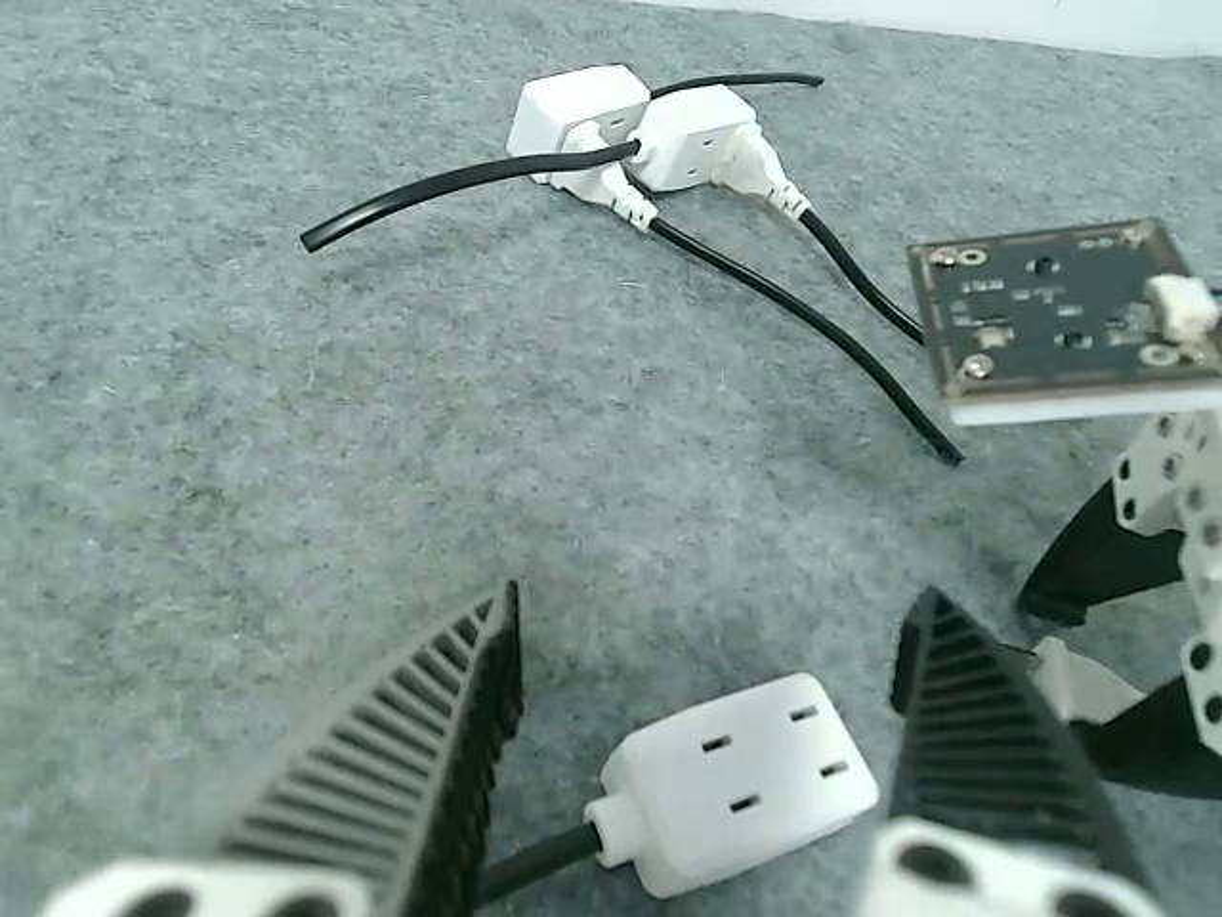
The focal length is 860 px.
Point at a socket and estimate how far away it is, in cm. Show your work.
Location: (736, 780)
Edge pixels: (601, 838), (848, 735)
Size in pixels = sqrt((848 - 601)^2 + (838 - 735)^2) = 268 px
True size: about 5.6 cm
Distance from the camera = focal length * true size / size in pixels = 860 * 5.6 / 268 = 18.0 cm
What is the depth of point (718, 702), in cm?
17.7
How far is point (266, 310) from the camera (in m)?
0.237
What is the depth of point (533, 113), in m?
0.289
